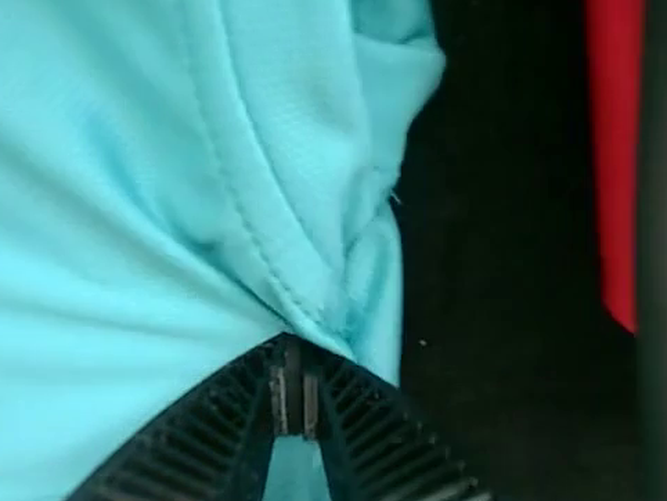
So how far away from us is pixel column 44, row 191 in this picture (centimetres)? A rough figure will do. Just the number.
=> 12
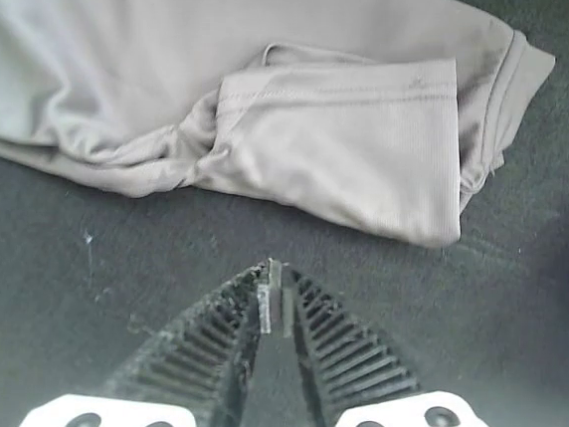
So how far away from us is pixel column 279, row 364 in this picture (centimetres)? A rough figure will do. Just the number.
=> 28
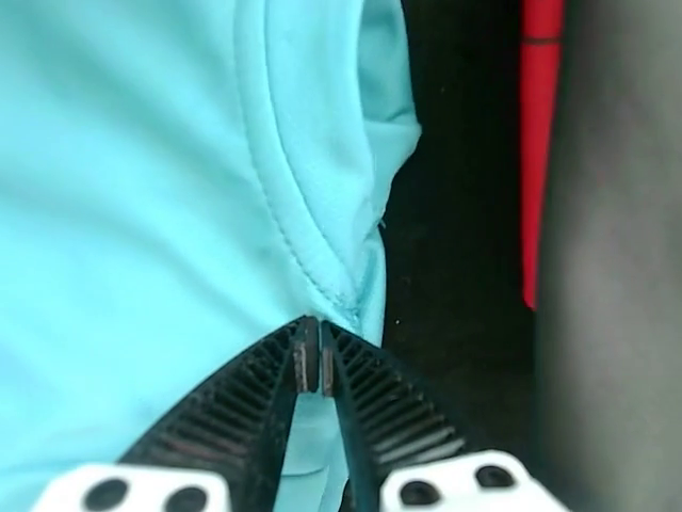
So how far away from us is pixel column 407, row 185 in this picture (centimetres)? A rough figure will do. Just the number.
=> 15
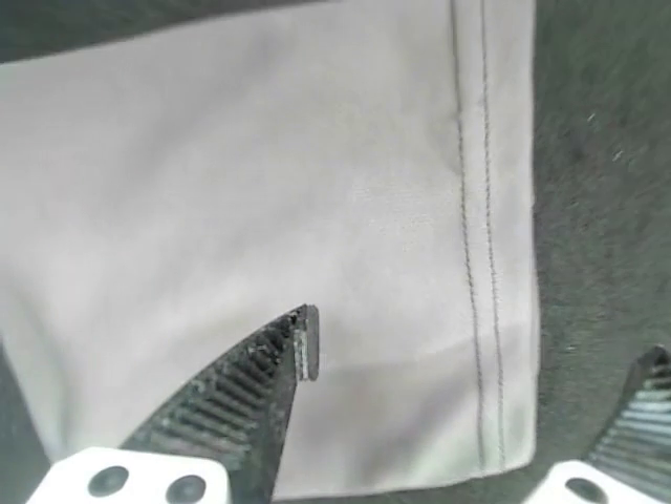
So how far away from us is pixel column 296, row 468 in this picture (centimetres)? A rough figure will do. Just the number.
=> 19
